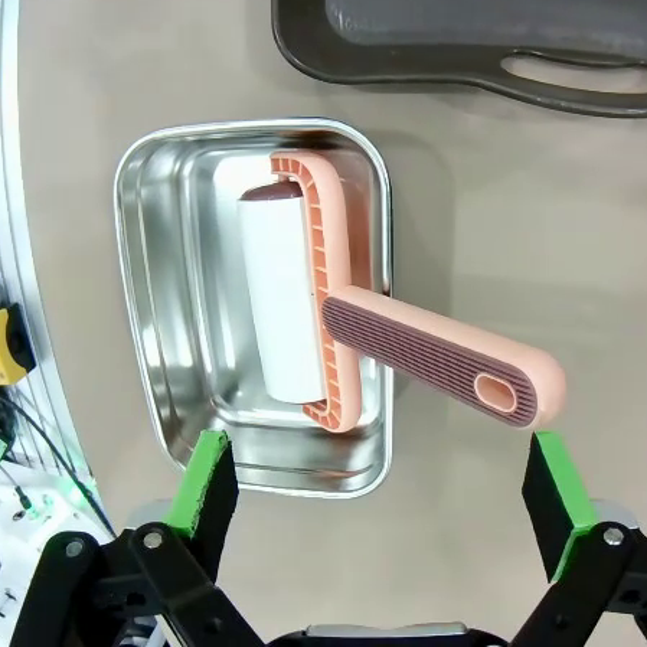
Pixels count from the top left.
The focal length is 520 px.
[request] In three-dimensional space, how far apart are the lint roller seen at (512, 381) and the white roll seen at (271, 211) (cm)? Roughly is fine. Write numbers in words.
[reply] thirteen centimetres
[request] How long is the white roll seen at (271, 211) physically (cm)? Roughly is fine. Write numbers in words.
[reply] ten centimetres
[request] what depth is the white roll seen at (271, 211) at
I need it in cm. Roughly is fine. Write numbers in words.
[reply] twenty-two centimetres
